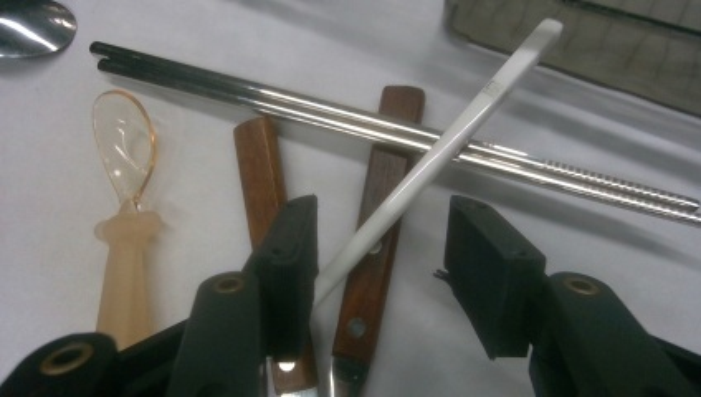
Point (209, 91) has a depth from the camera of 15.1 centimeters.
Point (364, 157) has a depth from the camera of 13.8 centimeters.
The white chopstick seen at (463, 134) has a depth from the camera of 9.7 centimeters.
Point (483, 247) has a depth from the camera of 7.7 centimeters.
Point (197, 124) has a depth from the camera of 15.4 centimeters.
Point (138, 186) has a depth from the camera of 14.5 centimeters.
